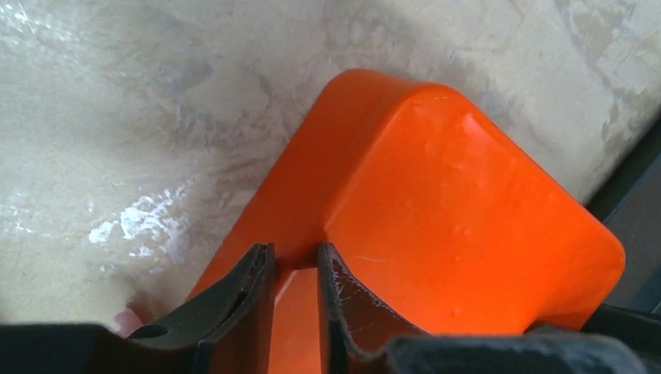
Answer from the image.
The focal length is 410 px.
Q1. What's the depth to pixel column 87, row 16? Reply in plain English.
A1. From the lens, pixel column 87, row 16 is about 145 millimetres away.

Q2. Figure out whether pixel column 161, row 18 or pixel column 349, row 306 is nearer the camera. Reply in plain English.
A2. Comparing pixel column 349, row 306 and pixel column 161, row 18, the smaller distance from the camera belongs to pixel column 349, row 306.

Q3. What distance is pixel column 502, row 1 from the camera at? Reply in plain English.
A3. The distance from the camera to pixel column 502, row 1 comes out to 219 millimetres.

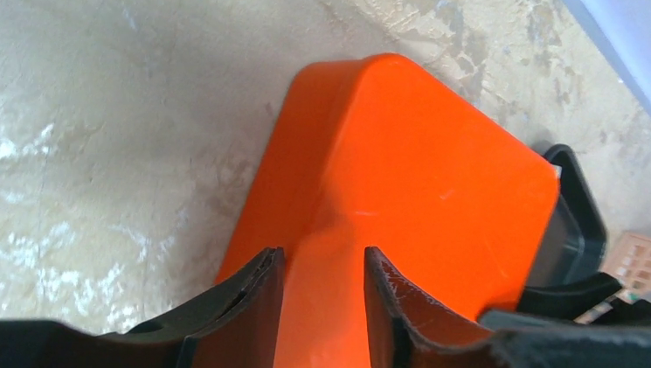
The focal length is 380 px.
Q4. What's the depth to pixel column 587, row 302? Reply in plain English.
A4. From the lens, pixel column 587, row 302 is about 274 millimetres away.

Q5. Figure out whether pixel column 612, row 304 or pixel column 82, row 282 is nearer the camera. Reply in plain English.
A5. Comparing pixel column 82, row 282 and pixel column 612, row 304, the smaller distance from the camera belongs to pixel column 82, row 282.

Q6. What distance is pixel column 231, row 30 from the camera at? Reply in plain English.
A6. The distance from the camera to pixel column 231, row 30 comes out to 182 millimetres.

